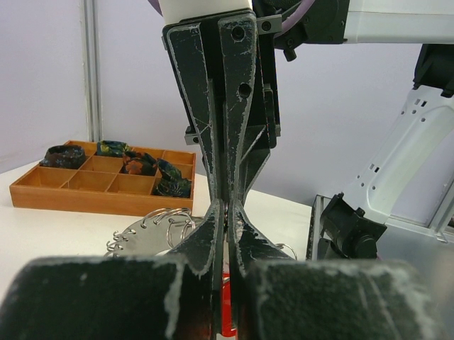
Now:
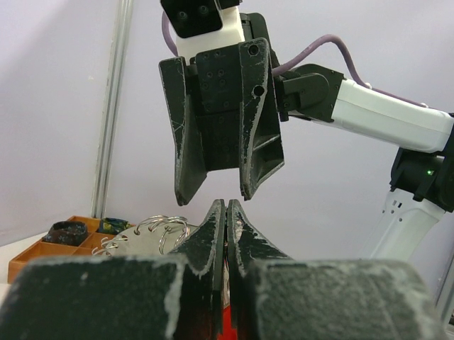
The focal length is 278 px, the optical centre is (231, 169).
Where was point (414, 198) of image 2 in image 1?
[443, 94]
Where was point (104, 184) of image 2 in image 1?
[97, 106]
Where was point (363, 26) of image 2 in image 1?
out of view
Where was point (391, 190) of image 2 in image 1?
[415, 88]
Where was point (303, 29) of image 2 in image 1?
out of view
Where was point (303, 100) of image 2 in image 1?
moved
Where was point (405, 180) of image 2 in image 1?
[432, 75]
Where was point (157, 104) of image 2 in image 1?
[141, 8]
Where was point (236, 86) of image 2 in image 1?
moved
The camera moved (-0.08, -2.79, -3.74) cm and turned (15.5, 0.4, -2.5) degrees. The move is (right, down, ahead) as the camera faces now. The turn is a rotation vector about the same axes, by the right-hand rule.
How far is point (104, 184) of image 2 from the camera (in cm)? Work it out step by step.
Same point in image 1: (97, 106)
Lens distortion: small
Without the rotation = (97, 106) rotated by (-15.5, -0.4, 2.5) degrees = (99, 176)
Parallax in y = 176 - 184 = -8 px, too small to triangulate
Depth by eye ≈ 93.4 cm
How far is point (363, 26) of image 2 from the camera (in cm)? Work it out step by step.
Same point in image 1: out of view, so can't triangulate
Depth by eye ≈ 68.6 cm
